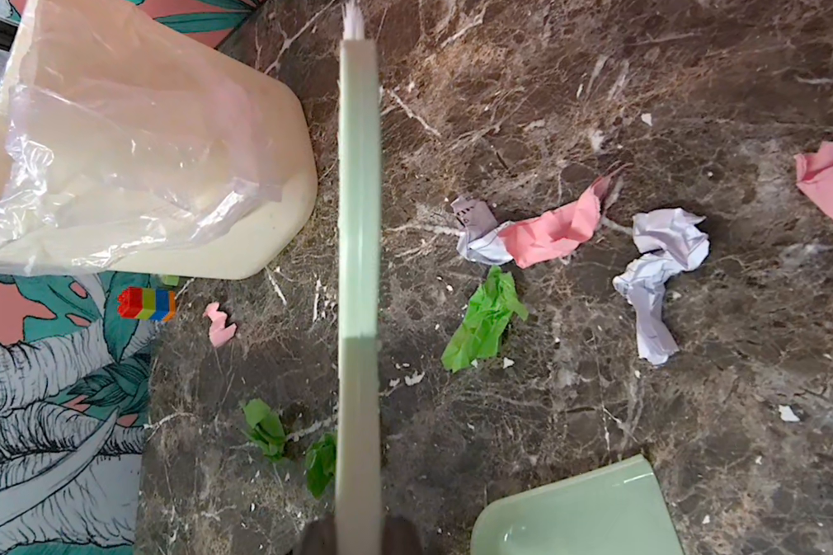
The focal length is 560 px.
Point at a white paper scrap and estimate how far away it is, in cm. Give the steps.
Location: (674, 246)
Endpoints: (637, 342), (678, 208)
Span in the image = √((678 − 637)² + (342 − 208)²) = 140 px
Actual span ≈ 6.9 cm
Depth = focal length × actual span ÷ span in the image = 560 × 6.9 ÷ 140 = 27.6 cm
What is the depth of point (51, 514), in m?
0.78
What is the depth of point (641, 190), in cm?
31.8
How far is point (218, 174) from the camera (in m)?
0.44
